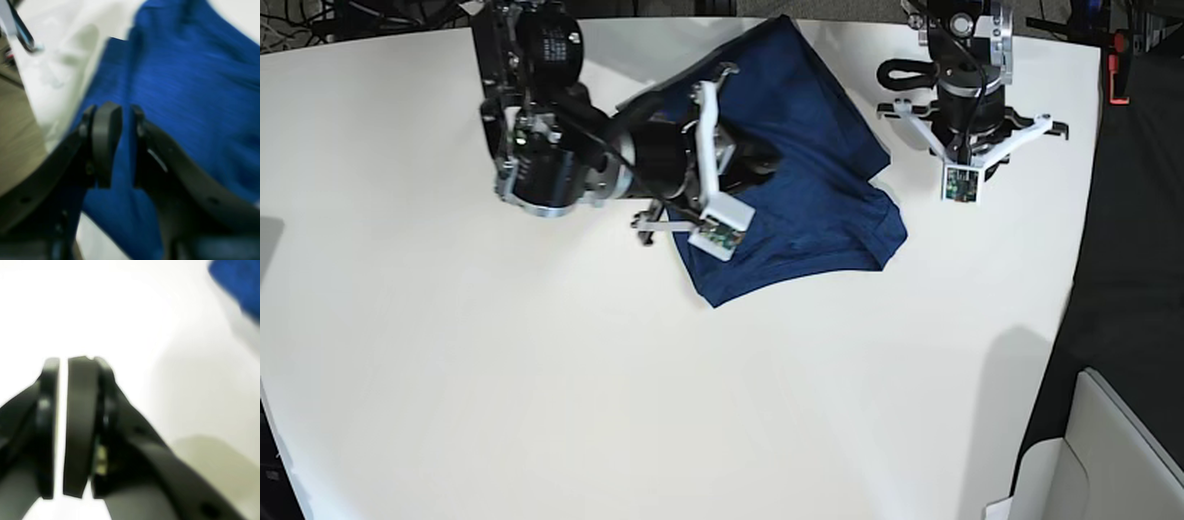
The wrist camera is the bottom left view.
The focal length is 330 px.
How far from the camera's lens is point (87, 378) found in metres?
0.096

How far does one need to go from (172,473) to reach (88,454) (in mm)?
29

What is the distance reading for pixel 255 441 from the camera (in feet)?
0.559

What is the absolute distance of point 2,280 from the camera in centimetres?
24.0

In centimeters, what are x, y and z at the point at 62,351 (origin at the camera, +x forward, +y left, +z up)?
(21.3, 4.5, 2.6)

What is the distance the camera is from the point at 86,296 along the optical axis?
0.214m

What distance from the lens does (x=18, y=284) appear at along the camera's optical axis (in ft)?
0.768

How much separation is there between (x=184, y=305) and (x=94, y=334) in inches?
2.19

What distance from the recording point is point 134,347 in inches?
7.78

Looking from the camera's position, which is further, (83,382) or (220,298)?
(220,298)

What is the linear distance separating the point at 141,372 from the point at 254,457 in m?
0.073

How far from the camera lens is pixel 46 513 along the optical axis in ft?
0.645

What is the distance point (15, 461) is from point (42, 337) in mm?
154

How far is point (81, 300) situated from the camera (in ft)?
0.704

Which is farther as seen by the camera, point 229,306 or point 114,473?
point 229,306

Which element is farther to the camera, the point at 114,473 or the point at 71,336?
the point at 71,336

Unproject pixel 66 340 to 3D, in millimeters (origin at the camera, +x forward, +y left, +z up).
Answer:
(213, 42, 32)

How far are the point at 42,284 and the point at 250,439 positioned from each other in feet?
0.540

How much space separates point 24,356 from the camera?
221 mm

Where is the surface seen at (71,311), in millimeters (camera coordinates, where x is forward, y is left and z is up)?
(216, 39, 52)

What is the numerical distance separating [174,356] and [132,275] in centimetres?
5.9
